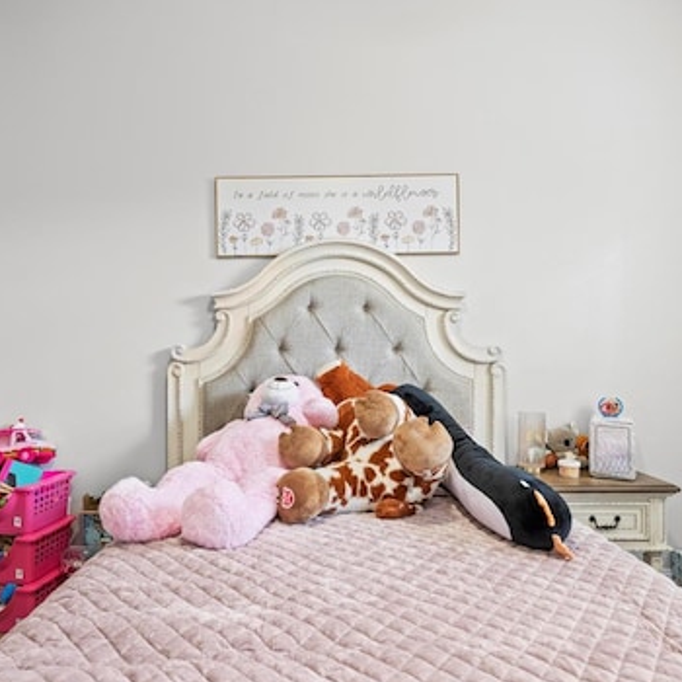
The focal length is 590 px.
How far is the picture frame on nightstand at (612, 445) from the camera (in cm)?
238.3
